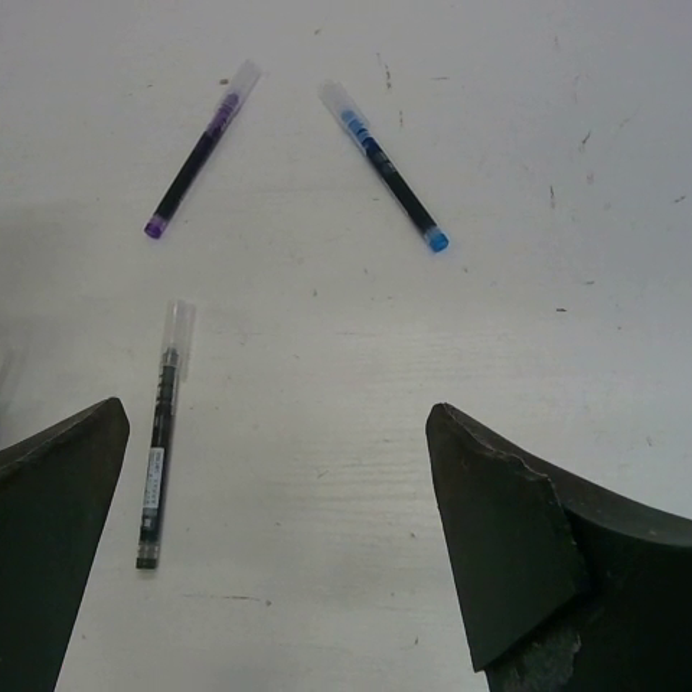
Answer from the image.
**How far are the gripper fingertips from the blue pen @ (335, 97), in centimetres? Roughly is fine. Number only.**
28

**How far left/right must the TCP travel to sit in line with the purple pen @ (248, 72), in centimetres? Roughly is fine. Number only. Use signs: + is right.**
-3

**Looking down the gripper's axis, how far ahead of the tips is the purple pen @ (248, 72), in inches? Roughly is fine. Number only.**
12

